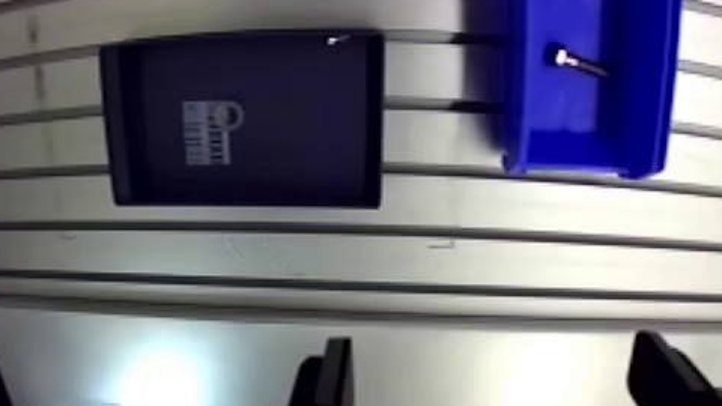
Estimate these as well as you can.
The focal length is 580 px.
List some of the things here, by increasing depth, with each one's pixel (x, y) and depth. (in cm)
- metal bolt: [560, 54]; 36.6 cm
- black tray: [247, 118]; 40.5 cm

